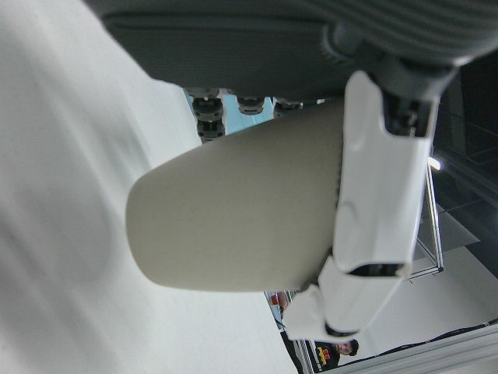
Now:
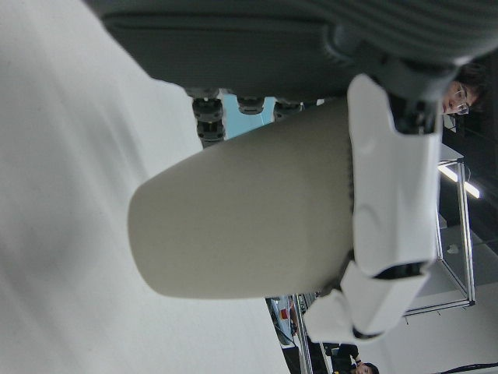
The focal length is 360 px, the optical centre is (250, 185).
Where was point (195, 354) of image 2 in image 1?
[215, 348]
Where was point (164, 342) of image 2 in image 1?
[190, 340]
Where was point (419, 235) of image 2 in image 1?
moved
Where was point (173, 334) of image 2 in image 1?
[195, 331]
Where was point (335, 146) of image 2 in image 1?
moved
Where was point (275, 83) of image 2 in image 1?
on the gripper
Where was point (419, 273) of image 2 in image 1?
on the gripper
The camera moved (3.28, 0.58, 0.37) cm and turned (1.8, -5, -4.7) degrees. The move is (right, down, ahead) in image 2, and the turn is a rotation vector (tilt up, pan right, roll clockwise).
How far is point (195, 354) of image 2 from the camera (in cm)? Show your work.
In image 1: (215, 348)
Lens distortion: small
Corrected for the turn = (215, 348) rotated by (-1.8, 5, 4.7) degrees = (232, 359)
Parallax in x = 232 - 195 = 37 px
Pixels from centre = 232 - 250 = -18 px
Depth = (focal length * move right - pixels from centre * move ahead) / parallax = (360 * 3.28 - (-18) * 0.37) / 37 = (1180.8 - (-6.66)) / 37 = 1187.46 / 37 = 32.1 cm
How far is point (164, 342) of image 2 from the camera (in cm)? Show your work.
In image 1: (190, 340)
Lens distortion: small
Corrected for the turn = (190, 340) rotated by (-1.8, 5, 4.7) degrees = (208, 347)
Parallax in x = 208 - 164 = 44 px
Pixels from centre = 208 - 250 = -42 px
Depth = (focal length * move right - pixels from centre * move ahead) / parallax = (360 * 3.28 - (-42) * 0.37) / 44 = (1180.8 - (-15.54)) / 44 = 1196.34 / 44 = 27.2 cm
